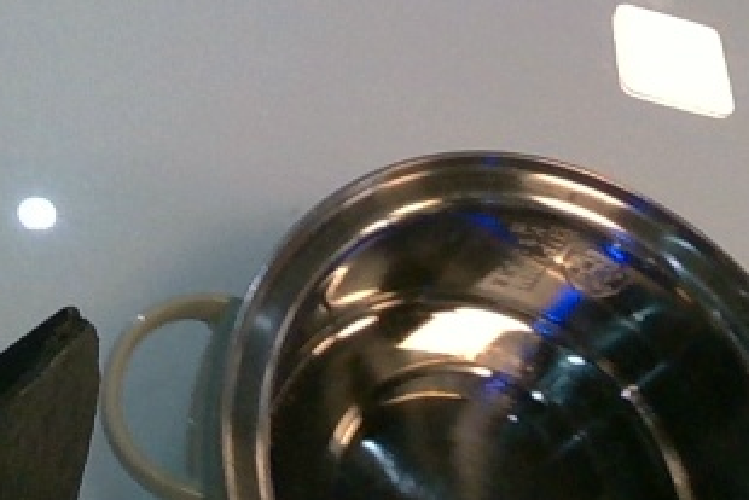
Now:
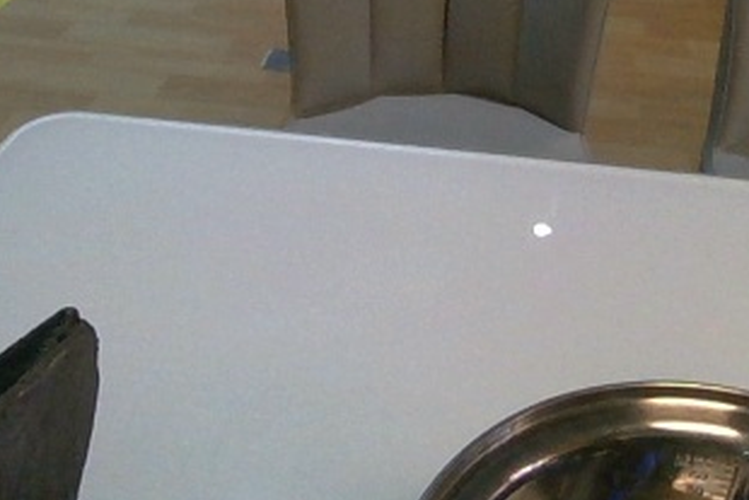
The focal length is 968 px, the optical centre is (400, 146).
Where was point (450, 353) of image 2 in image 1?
[285, 67]
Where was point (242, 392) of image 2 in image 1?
[61, 83]
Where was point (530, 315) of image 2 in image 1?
[370, 37]
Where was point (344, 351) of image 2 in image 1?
[174, 51]
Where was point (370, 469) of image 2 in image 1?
[196, 180]
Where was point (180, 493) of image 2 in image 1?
out of view
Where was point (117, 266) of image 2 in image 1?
out of view
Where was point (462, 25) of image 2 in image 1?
out of view
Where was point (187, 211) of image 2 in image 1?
out of view
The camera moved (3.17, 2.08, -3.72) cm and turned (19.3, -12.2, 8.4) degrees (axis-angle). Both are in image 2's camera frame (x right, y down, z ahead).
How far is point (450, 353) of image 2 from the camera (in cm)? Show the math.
Match in image 1: (285, 67)
Lens distortion: small
With the camera's turn undone = (285, 67) rotated by (-19.3, 12.2, -8.4) degrees = (507, 401)
Parallax in x = 507 - 450 = 57 px
Pixels from centre = 507 - 400 = 107 px
Depth = (focal length * move right - pixels from centre * move ahead) / parallax = (968 * 3.17 - 107 * (-3.72)) / 57 = (3068.56 - (-398.04)) / 57 = 3466.6 / 57 = 60.8 cm
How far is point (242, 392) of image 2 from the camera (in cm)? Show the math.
Match in image 1: (61, 83)
Lens distortion: small
With the camera's turn undone = (61, 83) rotated by (-19.3, 12.2, -8.4) degrees = (290, 446)
Parallax in y = 446 - 392 = 54 px
Pixels from centre = 446 - 146 = 300 px
Depth = (focal length * move down - pixels from centre * move ahead) / parallax = (968 * 2.08 - 300 * (-3.72)) / 54 = (2013.44 - (-1116)) / 54 = 3129.44 / 54 = 58.0 cm
